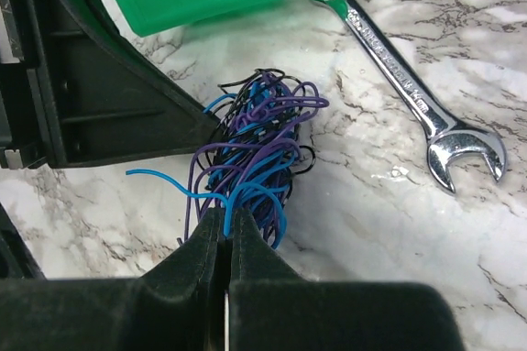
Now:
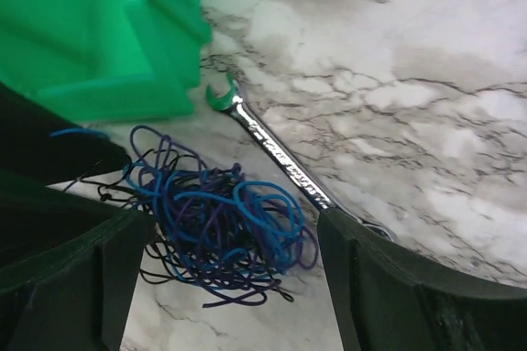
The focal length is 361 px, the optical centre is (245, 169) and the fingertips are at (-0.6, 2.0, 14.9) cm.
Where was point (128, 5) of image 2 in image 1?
out of view
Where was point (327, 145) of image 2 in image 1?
[452, 21]
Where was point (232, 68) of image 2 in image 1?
out of view
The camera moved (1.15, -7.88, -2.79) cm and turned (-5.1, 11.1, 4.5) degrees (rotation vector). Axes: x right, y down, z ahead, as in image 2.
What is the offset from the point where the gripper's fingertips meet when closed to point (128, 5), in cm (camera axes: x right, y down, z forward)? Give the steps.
In image 1: out of view, so can't triangulate
Depth by eye: about 16.7 cm
Right of the camera = (x - centre x) * depth / focal length = (128 - 245) * 16.7 / 361 = -5.4 cm
Down from the camera = (y - centre y) * depth / focal length = (5 - 169) * 16.7 / 361 = -7.6 cm
Offset = (right, down, depth) - fingertips = (-5.4, -7.6, 16.7) - (-0.6, 2.0, 14.9) = (-4.8, -9.6, 1.8) cm
If I closed now, would that point be between the fingertips? no
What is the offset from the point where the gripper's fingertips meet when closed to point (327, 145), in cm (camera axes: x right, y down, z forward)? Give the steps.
In image 1: (452, 21)
Lens distortion: small
With the camera's turn undone = (452, 21) rotated by (5.1, -11.1, -4.5) degrees = (361, -16)
Disparity in y = -16 - 145 = -161 px
Pixels from centre = -16 - 169 = -185 px
Depth = (focal length * move down - pixels from centre * move ahead) / disparity = (361 * (-7.88) - (-185) * (-2.79)) / (-161) = (-2844.68 - 516.15) / (-161) = -3360.83 / (-161) = 20.9 cm
Right of the camera = (x - centre x) * depth / focal length = (327 - 245) * 20.9 / 361 = 4.7 cm
Down from the camera = (y - centre y) * depth / focal length = (145 - 169) * 20.9 / 361 = -1.4 cm
Offset = (right, down, depth) - fingertips = (4.7, -1.4, 20.9) - (-0.6, 2.0, 14.9) = (5.3, -3.4, 6.0) cm
If I closed now, would that point be between the fingertips? no
